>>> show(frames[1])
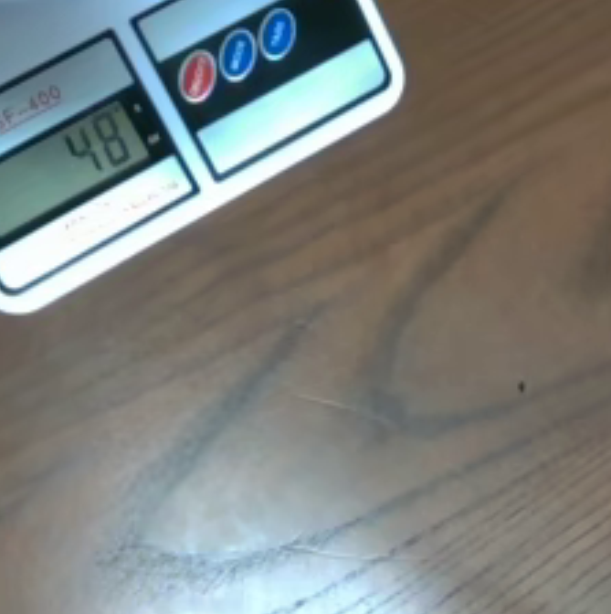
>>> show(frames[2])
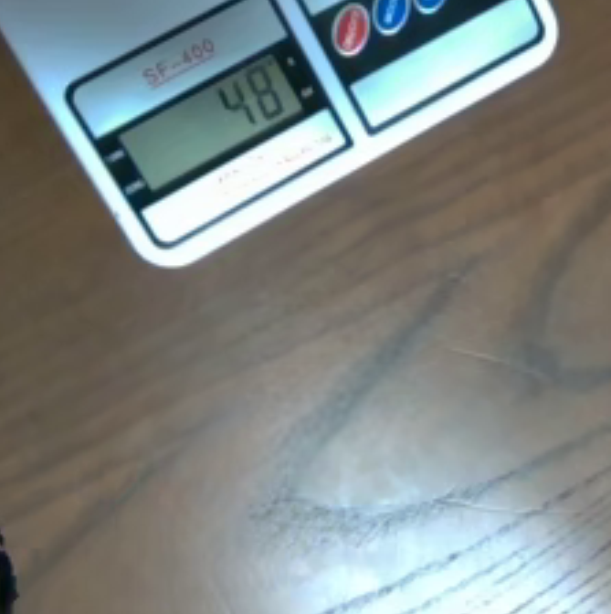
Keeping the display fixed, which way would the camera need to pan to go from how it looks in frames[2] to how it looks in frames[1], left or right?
Right
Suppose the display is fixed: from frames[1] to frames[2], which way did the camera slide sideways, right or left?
Left
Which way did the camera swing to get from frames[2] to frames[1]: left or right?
Right
